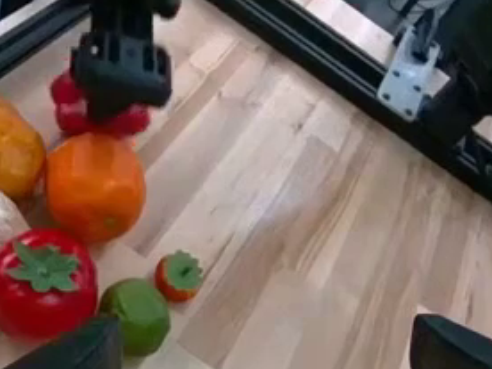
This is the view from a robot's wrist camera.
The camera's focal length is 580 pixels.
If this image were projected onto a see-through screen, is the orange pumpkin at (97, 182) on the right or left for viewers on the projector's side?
left
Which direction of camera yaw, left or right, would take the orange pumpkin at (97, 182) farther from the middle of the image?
right
